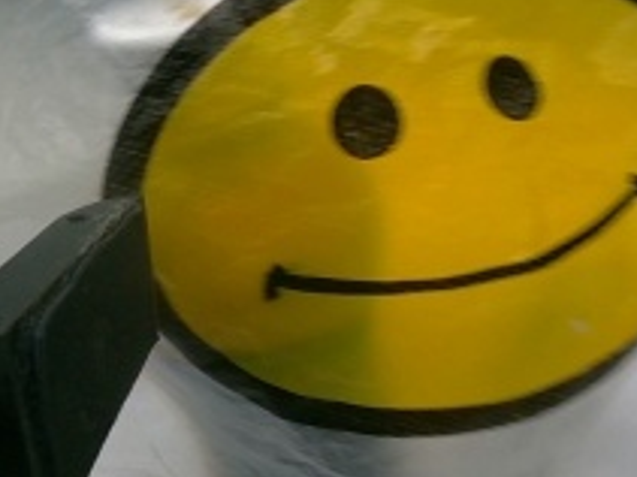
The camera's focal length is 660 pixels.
**Question:** What is the distance between the camera and the spot at pixel 556,270? Give it in mm. Leave out the unit.
**Answer:** 116

**Question:** What's the camera depth reading for the spot at pixel 104,164? Give it in mm. Leave out the unit.
**Answer:** 105

**Question:** Is the spot at pixel 37,28 less than 200 millimeters away from where the picture was taken?
**Answer:** Yes.

**Question:** Relative to the camera, is the spot at pixel 146,264 nearer than the spot at pixel 264,393?
**Answer:** Yes.

**Question:** what is distance of the spot at pixel 279,149 to the camera
Give it in mm. Leave out the unit.
**Answer:** 109

**Question:** Quick one: depth of the spot at pixel 143,264? Give it in mm. Leave out the unit.
**Answer:** 95

